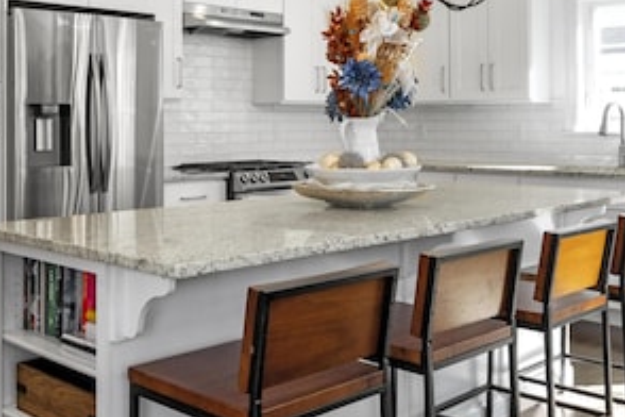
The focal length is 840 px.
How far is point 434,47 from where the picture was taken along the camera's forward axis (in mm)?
6358

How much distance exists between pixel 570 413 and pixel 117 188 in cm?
234

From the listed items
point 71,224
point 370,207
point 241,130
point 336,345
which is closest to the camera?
point 336,345

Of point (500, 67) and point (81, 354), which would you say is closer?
point (81, 354)

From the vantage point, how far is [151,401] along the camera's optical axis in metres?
2.09

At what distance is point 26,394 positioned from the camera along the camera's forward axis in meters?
2.45

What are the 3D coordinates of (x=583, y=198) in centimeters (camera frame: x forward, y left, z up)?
(351, -106, 5)

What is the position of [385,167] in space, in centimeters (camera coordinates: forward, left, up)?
(296, -25, 15)

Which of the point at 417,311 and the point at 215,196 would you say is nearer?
the point at 417,311

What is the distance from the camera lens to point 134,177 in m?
4.36

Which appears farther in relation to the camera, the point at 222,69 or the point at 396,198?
the point at 222,69

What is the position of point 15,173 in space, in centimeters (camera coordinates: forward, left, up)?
(389, 143, 17)

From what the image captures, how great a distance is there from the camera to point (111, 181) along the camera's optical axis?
4.23 metres

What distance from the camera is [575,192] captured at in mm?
3772

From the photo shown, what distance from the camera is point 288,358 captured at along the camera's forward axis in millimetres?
1870

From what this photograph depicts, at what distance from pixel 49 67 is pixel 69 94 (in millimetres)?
167

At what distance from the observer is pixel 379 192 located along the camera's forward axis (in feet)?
9.41

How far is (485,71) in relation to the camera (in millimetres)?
6124

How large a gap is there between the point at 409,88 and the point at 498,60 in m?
3.23

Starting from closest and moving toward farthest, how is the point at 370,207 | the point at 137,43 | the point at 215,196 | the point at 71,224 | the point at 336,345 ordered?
the point at 336,345, the point at 71,224, the point at 370,207, the point at 137,43, the point at 215,196

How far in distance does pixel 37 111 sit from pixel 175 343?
82.2 inches

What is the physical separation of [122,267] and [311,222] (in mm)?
775

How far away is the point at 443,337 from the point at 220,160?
12.1ft
